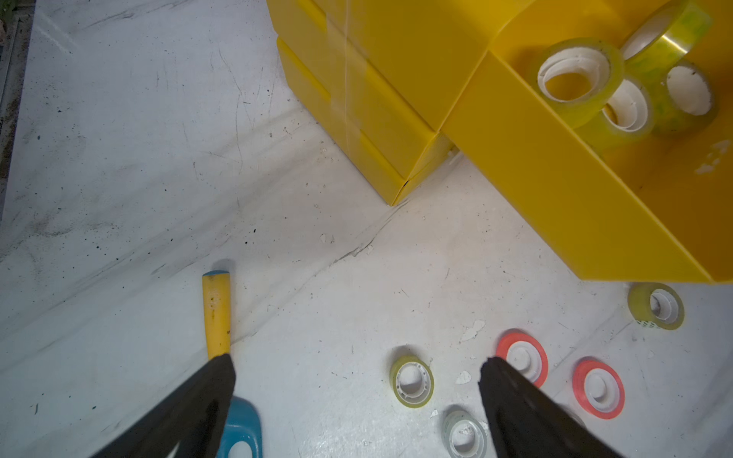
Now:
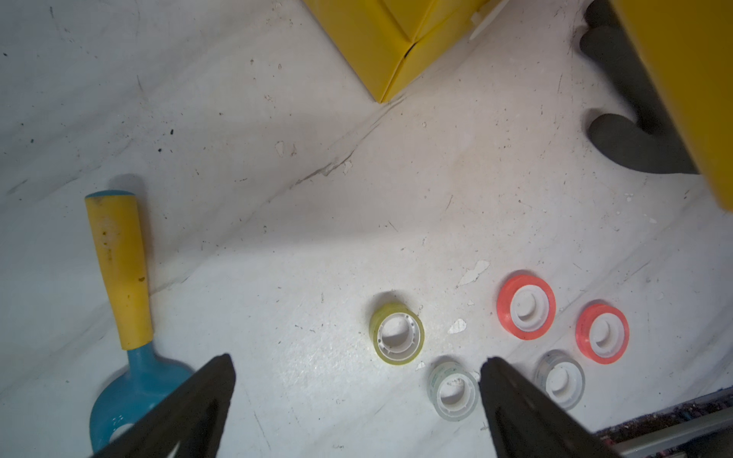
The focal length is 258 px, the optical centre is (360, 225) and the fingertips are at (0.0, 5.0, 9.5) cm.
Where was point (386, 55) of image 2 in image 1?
[393, 183]
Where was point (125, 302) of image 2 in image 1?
[217, 348]
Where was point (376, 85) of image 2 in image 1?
[388, 195]
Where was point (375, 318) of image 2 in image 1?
[394, 367]
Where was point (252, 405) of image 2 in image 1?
[297, 442]
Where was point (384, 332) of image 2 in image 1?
[401, 380]
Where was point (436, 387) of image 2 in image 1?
[449, 433]
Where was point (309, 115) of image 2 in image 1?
[343, 215]
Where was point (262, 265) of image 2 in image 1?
[308, 323]
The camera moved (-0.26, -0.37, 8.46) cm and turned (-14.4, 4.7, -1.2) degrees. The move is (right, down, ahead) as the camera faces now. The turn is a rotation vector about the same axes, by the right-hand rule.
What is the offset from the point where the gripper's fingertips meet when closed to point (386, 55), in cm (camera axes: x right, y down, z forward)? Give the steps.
In image 1: (393, 183)
Lens distortion: small, but non-square pixels can throw off triangulation
Depth ≈ 15.8 cm
Right of the camera ≈ 1.6 cm
Down from the camera ≈ -9.8 cm
From the fingertips = (right, down, depth) - fingertips = (1.6, -9.8, 15.8) - (0.0, 5.0, 9.5) = (1.6, -14.8, 6.3) cm
Between the fingers? no
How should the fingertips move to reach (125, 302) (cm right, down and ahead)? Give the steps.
In image 1: (217, 348)
Lens distortion: small
Corrected for the turn = (217, 348) rotated by (14.4, -4.7, 1.2) degrees = (199, 276)
Parallax in x = 199 - 125 = 74 px
Pixels from centre = 199 - 360 = -161 px
Depth = (focal length × move right - pixels from centre × move ahead) / parallax = (258 × (-0.26) - (-161) × 8.46) / 74 = (-67.08 - (-1362.06)) / 74 = 1294.98 / 74 = 17.5 cm
Right of the camera ≈ -16.0 cm
Down from the camera ≈ 4.9 cm
From the fingertips = (right, down, depth) - fingertips = (-16.0, 4.9, 17.5) - (0.0, 5.0, 9.5) = (-16.0, -0.1, 8.0) cm
Between the fingers? no
